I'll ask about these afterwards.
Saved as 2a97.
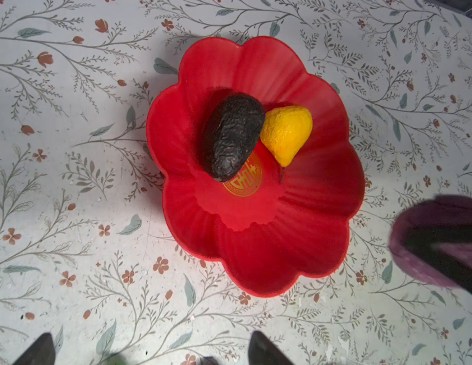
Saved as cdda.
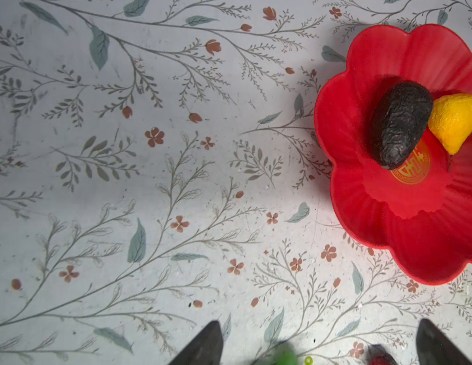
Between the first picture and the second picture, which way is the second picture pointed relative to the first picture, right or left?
left
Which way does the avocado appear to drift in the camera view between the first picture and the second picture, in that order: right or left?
right
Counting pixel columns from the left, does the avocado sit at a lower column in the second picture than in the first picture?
no
